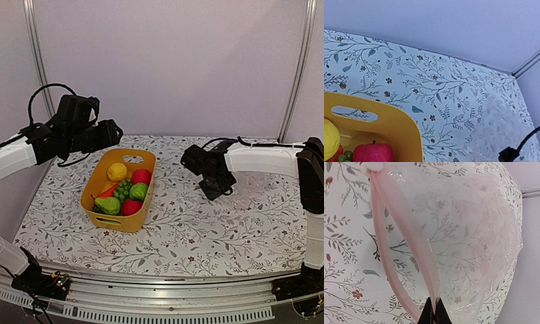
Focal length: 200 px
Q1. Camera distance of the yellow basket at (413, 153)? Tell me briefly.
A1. About 0.302 m from the camera.

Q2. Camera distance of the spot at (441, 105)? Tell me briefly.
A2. About 0.524 m from the camera.

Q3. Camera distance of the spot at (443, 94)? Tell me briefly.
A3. About 0.553 m from the camera.

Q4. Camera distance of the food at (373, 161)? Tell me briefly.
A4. About 0.283 m from the camera.

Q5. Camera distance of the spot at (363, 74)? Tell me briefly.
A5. About 0.450 m from the camera.

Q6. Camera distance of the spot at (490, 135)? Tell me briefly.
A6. About 0.559 m from the camera.

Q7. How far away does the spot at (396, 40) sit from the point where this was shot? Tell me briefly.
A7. Looks like 0.580 m.

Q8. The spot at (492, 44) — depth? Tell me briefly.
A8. About 0.688 m.

